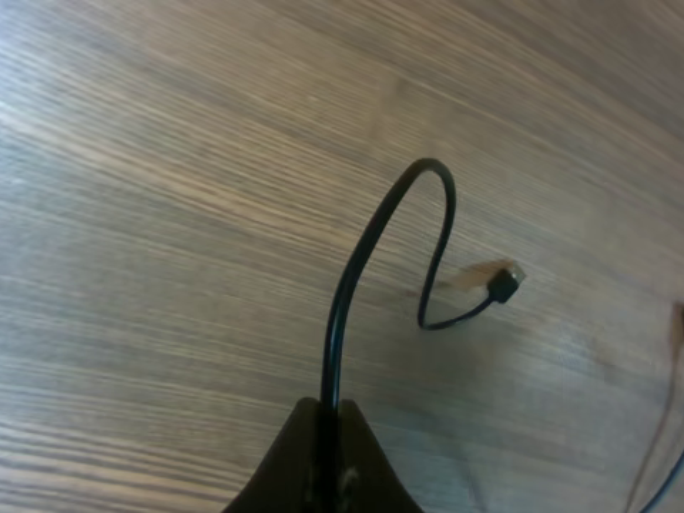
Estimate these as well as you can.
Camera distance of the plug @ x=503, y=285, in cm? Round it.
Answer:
Close to 28 centimeters.
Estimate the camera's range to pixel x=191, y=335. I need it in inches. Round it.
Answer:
Around 9 inches.
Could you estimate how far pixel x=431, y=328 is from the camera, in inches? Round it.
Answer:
11 inches.
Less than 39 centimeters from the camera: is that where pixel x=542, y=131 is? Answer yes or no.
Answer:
Yes
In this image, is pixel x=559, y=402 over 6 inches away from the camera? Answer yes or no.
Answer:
Yes
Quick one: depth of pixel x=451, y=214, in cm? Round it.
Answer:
26 centimeters from the camera.
